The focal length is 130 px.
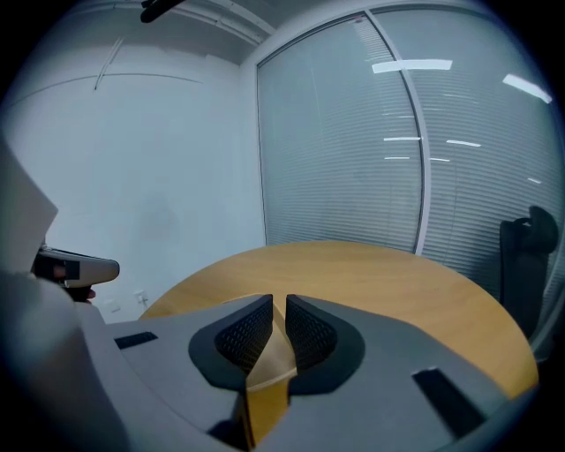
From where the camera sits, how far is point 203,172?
0.851 m

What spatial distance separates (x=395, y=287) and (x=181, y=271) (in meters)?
1.167

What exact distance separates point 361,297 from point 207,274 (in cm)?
45.4

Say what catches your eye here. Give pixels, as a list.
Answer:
- container [273, 353]

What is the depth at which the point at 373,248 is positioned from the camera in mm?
523

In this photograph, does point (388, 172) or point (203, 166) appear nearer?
point (388, 172)

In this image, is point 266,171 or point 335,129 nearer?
point 335,129

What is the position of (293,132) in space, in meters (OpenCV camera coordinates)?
(0.069, -0.612, 0.762)

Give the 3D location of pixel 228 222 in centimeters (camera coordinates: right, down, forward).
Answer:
(-43.5, -3.8, 101.6)

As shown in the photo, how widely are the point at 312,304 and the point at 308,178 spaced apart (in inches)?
30.93

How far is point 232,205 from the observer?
1013 mm

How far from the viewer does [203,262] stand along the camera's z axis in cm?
91.5

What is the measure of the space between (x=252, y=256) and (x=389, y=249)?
60.2 centimetres

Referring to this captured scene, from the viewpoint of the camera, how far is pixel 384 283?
302 millimetres

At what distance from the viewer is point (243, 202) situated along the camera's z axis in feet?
3.443

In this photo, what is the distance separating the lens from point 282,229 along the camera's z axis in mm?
1004

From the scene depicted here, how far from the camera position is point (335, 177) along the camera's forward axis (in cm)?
67.4

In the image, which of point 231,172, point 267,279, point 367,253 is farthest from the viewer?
point 231,172
